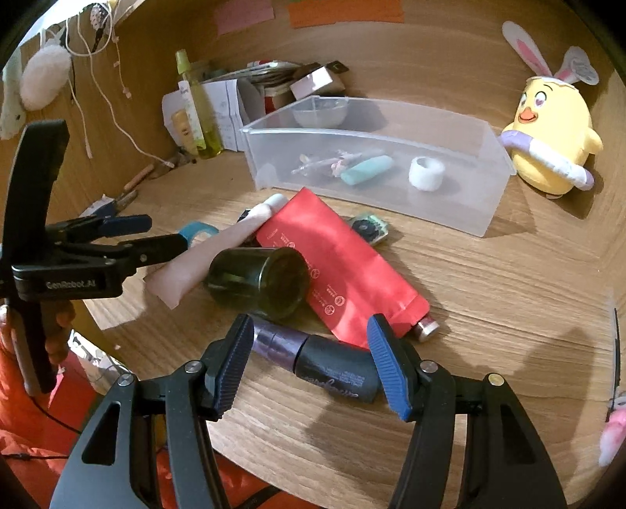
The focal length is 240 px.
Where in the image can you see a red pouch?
[344, 266]

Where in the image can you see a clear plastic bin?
(466, 195)

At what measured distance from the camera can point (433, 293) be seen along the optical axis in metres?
0.152

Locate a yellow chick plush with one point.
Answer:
(548, 133)

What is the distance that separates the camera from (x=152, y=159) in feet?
1.338

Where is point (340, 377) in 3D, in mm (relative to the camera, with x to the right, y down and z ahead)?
(15, 55, 104)

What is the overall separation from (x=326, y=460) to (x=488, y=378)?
8.8 centimetres

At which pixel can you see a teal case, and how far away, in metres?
[366, 169], 0.195 metres

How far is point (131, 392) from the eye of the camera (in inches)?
2.13

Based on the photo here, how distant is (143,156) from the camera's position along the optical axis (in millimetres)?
383

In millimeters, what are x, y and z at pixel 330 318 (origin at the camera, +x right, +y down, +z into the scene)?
(13, 35, 143)

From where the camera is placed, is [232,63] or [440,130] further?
[232,63]

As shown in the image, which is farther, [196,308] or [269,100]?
[269,100]

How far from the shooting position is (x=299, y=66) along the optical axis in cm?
32.2

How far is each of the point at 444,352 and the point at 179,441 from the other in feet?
0.464

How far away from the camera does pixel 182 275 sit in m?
0.141

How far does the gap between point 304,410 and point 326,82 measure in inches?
16.30

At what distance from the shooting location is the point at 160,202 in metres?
0.308

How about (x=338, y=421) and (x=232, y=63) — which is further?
(x=232, y=63)

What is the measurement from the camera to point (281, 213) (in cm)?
18.0

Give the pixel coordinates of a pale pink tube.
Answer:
[219, 247]

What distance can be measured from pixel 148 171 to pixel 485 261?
1.888ft

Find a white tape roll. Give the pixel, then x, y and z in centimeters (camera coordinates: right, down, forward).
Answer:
(427, 173), at (9.5, -6.9, 16.8)
